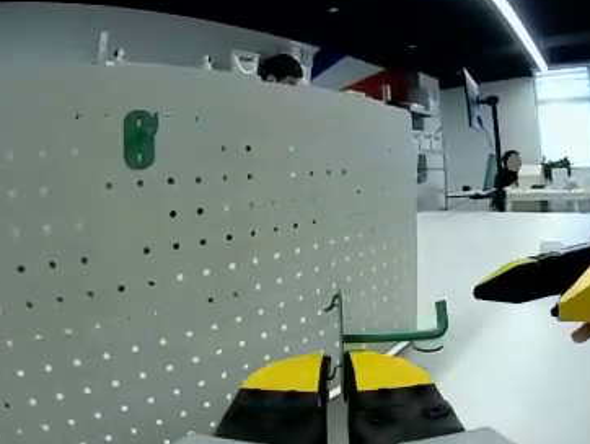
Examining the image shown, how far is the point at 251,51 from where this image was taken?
306.3 centimetres

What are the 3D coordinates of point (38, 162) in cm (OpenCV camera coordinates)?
(-18.2, -3.6, 19.0)

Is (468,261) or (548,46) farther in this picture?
(548,46)

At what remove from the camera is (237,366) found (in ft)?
1.021

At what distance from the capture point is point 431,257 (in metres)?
1.033

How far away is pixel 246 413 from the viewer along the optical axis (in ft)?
0.241

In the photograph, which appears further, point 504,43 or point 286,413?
point 504,43

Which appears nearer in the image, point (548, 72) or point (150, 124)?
point (150, 124)

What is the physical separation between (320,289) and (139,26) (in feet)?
9.564

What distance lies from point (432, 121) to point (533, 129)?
5.946 feet

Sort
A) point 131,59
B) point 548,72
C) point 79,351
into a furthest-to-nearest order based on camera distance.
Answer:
point 548,72
point 131,59
point 79,351

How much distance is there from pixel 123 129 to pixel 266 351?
0.244m

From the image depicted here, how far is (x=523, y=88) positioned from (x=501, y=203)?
3.842 m

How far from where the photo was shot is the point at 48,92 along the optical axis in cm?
18.7

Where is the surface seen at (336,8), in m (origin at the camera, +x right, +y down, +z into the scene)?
(0.367, -2.067, 2.891)

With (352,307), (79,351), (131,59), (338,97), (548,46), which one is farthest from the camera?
(548,46)

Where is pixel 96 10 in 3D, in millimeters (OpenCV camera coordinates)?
(-1681, -1645, 2081)

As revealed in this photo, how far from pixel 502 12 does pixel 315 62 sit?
2199 millimetres

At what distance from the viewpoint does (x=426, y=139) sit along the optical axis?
437.6cm

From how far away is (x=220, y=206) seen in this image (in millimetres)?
292

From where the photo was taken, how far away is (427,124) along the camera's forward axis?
4429mm

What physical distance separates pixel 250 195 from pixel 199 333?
133 millimetres

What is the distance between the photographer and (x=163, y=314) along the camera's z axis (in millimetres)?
263
